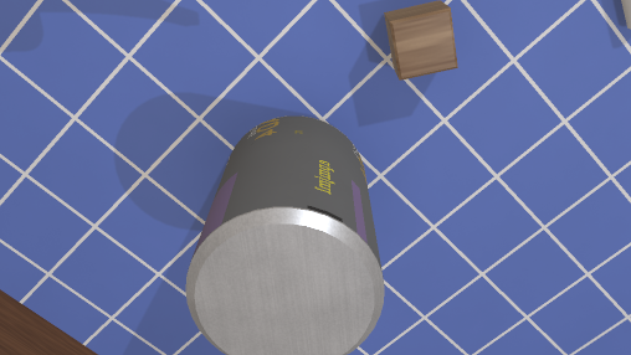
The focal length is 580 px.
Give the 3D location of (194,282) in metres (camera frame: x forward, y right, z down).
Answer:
(0.211, -0.044, 0.038)

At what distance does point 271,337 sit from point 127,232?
0.143 metres

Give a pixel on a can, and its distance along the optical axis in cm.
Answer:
(288, 251), 20.5 cm

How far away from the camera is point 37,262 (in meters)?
0.337

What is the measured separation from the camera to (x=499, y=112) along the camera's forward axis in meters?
0.298

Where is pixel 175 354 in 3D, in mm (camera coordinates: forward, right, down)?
(364, -87, 110)

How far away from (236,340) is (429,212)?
144 millimetres

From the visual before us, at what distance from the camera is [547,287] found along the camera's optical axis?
34.2cm

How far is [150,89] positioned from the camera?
295 mm

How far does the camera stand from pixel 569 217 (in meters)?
0.323

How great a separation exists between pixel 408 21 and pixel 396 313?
0.178 meters

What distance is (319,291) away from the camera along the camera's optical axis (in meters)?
0.212

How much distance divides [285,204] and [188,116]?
117mm

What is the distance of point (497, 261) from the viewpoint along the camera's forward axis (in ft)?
1.098

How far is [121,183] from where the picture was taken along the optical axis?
0.316m

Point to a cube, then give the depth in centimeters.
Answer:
(421, 40), 25.7 centimeters
